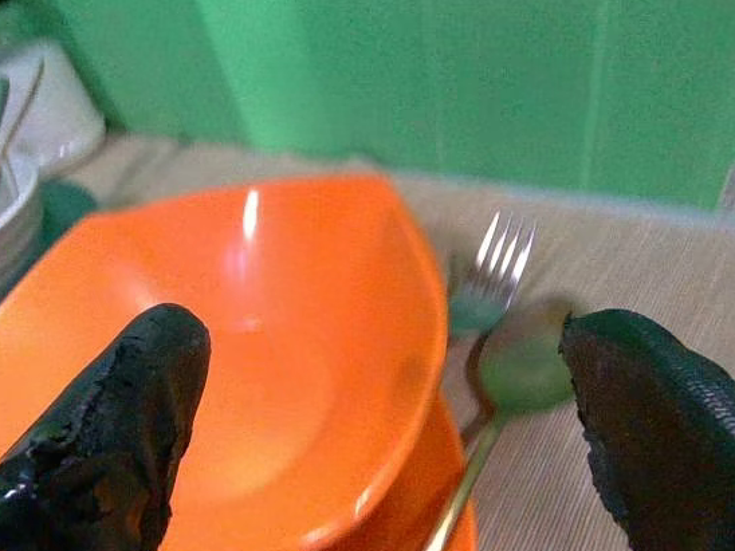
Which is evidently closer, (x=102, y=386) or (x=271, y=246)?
(x=102, y=386)

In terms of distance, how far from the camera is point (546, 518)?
0.174 m

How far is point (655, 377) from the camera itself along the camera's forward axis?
0.074m

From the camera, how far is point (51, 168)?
46.4 cm

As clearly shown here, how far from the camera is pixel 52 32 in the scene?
17.77 inches

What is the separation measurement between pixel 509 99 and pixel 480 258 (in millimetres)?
81

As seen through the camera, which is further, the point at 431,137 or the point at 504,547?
the point at 431,137

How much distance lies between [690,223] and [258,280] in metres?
0.203

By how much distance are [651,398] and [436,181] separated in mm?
269

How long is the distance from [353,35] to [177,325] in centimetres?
25.8

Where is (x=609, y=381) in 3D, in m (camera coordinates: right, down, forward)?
(0.037, 0.016, 0.085)

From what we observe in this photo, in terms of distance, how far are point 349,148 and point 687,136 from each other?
19.4 cm

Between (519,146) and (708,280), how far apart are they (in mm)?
110

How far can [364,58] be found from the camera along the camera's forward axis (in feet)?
1.015

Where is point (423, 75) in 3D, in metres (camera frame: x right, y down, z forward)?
(0.029, -0.106, 0.295)

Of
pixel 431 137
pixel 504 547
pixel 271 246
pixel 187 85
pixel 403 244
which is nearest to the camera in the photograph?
pixel 504 547

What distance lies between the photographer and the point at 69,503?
59 millimetres

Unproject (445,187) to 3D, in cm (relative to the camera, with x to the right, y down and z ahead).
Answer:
(4.6, -5.2, 32.7)

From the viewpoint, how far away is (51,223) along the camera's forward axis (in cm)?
31.5

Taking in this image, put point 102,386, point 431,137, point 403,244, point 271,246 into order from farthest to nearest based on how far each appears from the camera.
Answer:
point 431,137
point 271,246
point 403,244
point 102,386

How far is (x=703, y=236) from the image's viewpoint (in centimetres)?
25.1

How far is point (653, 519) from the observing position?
75 mm

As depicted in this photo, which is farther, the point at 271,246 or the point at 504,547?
the point at 271,246
